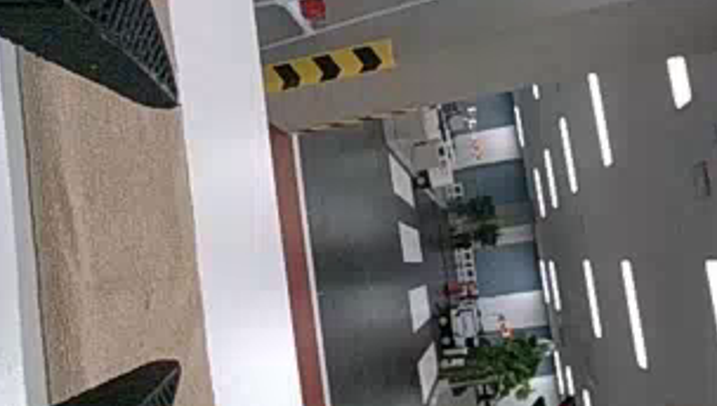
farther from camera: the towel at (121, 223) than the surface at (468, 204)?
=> No.
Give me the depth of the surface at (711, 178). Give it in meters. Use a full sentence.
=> Seen from the camera, the surface at (711, 178) lies at a depth of 3.518 meters.
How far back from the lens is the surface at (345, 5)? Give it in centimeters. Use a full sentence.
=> The camera is separated from the surface at (345, 5) by 230.9 centimeters.
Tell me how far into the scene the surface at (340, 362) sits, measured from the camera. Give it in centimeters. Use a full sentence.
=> The surface at (340, 362) appears at a camera distance of 360.2 centimeters.
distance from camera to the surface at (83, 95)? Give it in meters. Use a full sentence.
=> Looking through the camera, the surface at (83, 95) is about 0.348 meters away.
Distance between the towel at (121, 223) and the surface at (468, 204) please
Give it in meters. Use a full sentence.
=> Going straight from the towel at (121, 223) to the surface at (468, 204) covers 11.012 meters.
